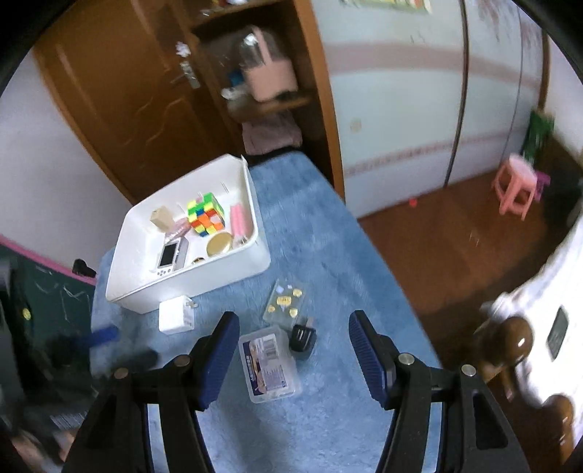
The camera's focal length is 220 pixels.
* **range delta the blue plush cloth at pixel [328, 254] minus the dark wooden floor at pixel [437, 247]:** -0.656 m.
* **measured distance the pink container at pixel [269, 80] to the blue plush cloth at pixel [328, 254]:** 0.719 m.
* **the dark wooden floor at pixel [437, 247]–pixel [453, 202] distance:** 0.402 m.
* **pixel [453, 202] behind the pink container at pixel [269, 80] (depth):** 0.479 m.
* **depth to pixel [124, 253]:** 0.377 m.
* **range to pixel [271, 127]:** 0.988 m.
